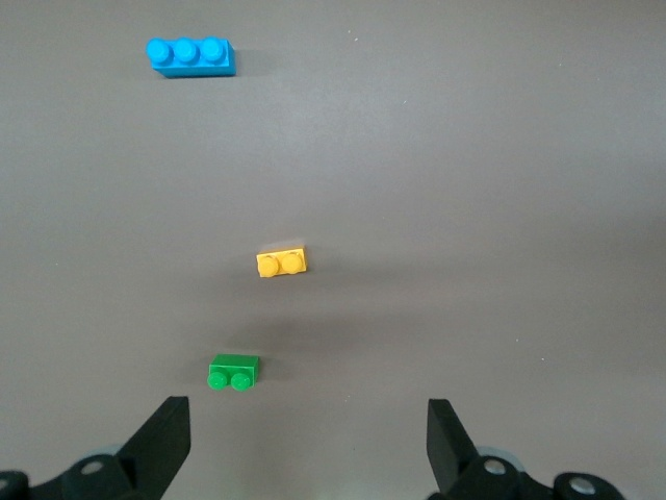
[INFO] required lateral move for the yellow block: left
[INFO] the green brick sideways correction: left 0.13 metres
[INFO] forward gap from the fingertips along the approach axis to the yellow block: 0.37 metres
